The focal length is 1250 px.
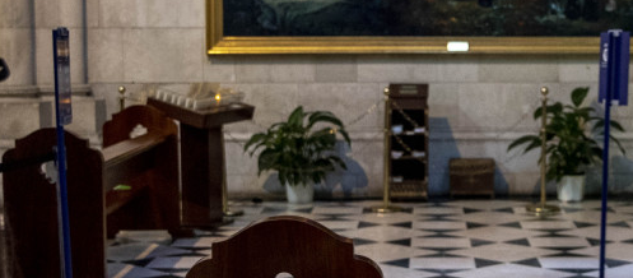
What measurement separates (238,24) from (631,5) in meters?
4.02

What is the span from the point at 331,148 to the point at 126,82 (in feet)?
7.31

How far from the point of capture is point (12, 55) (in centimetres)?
1269

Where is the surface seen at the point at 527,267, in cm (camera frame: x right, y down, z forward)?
(150, 91, 879)

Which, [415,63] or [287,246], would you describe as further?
[415,63]

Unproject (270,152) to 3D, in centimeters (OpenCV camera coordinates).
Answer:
(-44, 13, 1237)

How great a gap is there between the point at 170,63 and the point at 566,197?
426 cm

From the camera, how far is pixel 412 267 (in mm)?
8846

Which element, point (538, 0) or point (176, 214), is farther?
point (538, 0)

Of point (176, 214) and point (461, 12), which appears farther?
point (461, 12)

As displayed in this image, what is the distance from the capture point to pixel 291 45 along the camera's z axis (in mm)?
12887

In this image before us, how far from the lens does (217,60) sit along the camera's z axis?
1300cm

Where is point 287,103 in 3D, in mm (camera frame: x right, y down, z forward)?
(-293, -358, 13015)

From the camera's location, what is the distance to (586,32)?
12715mm

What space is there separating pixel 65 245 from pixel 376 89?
6.93 m

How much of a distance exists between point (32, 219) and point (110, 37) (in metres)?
5.70

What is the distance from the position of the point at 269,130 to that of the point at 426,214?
76.3 inches

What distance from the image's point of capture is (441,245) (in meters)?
9.80

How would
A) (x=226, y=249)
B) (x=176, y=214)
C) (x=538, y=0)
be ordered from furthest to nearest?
(x=538, y=0) > (x=176, y=214) > (x=226, y=249)

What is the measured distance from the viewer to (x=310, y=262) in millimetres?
3466

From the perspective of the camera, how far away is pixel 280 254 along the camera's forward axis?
11.2ft

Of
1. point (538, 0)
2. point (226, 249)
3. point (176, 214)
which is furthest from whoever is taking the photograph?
point (538, 0)

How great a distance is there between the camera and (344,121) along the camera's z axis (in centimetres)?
1300
